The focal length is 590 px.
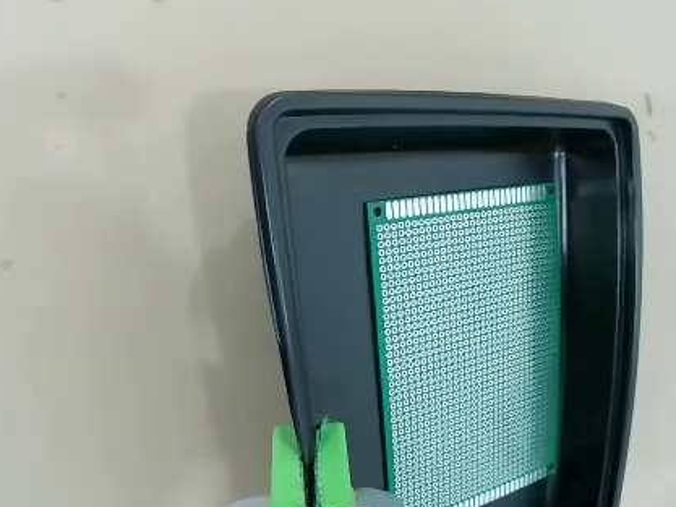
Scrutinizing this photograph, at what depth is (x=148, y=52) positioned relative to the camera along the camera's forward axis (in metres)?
0.167

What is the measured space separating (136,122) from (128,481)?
0.119 metres

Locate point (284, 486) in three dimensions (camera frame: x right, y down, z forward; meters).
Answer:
(-0.012, 0.052, 0.123)

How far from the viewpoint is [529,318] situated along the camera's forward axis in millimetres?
188

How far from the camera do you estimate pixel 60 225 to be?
0.546ft

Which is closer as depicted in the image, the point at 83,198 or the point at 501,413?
the point at 83,198

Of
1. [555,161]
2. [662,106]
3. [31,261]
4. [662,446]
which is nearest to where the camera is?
[31,261]

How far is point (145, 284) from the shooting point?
17.6 cm

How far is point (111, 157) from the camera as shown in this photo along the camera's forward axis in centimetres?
16.8

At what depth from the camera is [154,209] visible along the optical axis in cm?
17.3

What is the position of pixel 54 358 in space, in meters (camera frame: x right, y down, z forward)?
(-0.091, 0.033, 0.171)

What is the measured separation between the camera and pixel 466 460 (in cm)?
18.6

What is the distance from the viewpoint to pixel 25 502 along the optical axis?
173 mm

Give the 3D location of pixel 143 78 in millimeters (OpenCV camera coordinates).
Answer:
(-59, -54, 167)

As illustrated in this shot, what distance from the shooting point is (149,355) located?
0.179 metres

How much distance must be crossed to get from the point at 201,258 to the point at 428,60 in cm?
9.9

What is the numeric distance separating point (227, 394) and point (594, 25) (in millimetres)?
194

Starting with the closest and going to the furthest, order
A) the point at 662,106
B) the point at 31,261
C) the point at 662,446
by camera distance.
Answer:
1. the point at 31,261
2. the point at 662,106
3. the point at 662,446

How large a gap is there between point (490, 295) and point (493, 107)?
6.0 cm

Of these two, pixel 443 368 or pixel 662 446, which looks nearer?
pixel 443 368

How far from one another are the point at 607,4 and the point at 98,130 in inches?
7.68

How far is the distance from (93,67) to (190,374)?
0.335 ft

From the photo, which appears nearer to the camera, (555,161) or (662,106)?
(555,161)
